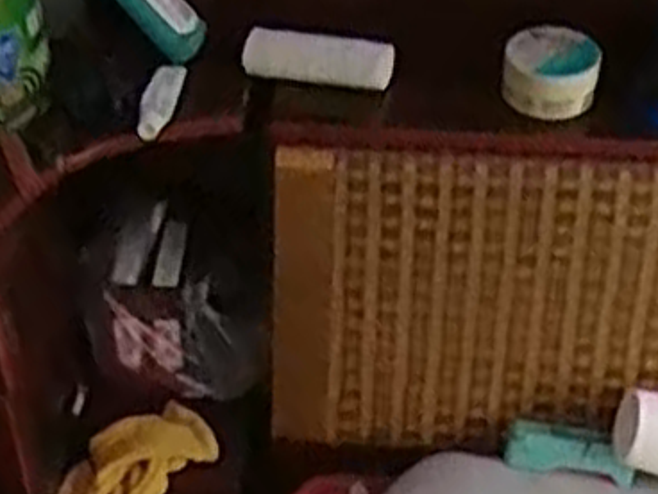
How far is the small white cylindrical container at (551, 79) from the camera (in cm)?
103.6
